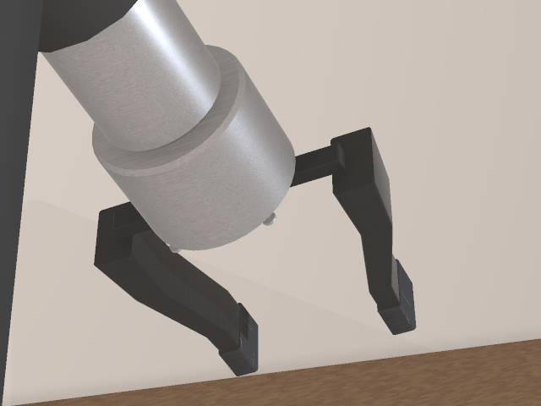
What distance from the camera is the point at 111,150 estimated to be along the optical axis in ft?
1.538

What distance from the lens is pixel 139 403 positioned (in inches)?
158.25

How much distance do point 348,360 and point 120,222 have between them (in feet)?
13.332

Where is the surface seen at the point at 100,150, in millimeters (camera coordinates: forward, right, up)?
(471, -55, 17)

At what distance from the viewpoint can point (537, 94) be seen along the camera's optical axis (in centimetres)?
477.6

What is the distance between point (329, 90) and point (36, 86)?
930 mm

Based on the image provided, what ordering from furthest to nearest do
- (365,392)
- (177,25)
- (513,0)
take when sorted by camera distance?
(513,0) → (365,392) → (177,25)

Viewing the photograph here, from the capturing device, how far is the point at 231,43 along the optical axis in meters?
4.138

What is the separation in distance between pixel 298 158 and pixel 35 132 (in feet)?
11.270

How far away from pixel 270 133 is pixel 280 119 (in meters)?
3.796

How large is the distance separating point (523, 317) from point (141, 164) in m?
4.545

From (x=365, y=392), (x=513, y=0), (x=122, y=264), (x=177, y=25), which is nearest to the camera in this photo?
(x=177, y=25)

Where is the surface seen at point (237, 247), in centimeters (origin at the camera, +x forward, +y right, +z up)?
(425.5, -9.7, -12.9)

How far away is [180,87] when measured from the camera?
0.445 meters

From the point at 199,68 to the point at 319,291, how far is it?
13.130 ft

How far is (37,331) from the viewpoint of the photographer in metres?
3.958

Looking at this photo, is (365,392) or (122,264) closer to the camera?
(122,264)

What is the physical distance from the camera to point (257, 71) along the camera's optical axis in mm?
4198

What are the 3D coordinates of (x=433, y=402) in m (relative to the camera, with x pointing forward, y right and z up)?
(4.157, 0.462, -0.565)

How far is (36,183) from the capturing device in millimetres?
3890

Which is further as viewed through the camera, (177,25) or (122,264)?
(122,264)

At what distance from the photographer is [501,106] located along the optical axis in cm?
470.4

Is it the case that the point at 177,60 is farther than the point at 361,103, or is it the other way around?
the point at 361,103
